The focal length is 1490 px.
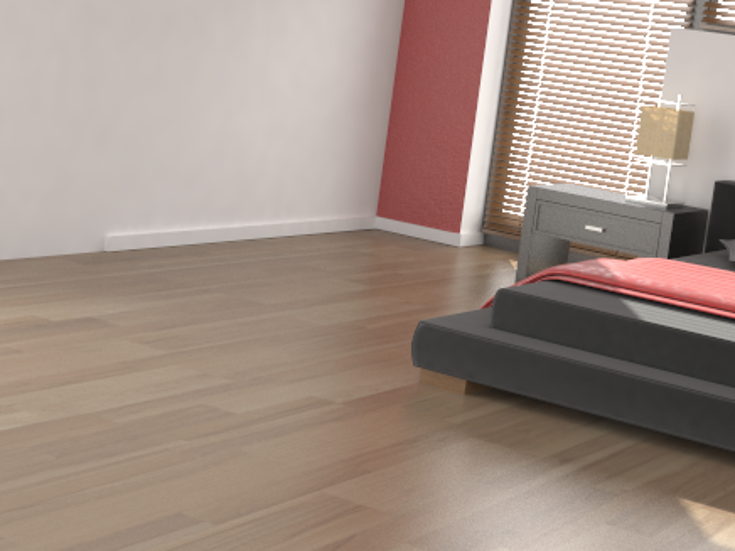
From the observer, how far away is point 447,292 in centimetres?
609

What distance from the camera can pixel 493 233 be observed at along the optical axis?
24.4 feet

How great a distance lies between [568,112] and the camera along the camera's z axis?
23.5ft

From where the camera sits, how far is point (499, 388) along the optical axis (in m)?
4.37

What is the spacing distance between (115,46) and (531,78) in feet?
7.38

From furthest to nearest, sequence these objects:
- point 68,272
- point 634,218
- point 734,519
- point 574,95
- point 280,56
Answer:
point 574,95, point 280,56, point 634,218, point 68,272, point 734,519

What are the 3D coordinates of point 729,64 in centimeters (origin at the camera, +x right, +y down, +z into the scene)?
(159, -92, 641)

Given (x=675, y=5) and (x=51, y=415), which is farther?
(x=675, y=5)

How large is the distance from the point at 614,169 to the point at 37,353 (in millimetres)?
3481

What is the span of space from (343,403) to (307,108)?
2.99m

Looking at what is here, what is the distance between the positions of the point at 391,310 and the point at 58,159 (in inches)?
54.6

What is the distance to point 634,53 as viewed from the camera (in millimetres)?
6968

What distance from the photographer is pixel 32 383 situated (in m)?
4.07

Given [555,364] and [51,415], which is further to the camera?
[555,364]

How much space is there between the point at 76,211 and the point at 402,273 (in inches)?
53.9

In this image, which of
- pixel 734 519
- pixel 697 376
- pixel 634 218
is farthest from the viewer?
pixel 634 218

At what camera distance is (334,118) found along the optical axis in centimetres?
717

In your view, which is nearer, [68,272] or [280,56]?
[68,272]

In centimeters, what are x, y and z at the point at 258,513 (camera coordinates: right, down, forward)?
(-22, 50, 326)

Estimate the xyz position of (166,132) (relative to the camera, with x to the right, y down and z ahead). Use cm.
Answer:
(-82, -59, 623)

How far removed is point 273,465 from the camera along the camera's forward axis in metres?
3.59

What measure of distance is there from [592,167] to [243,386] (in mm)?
3288

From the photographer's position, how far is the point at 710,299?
4520mm
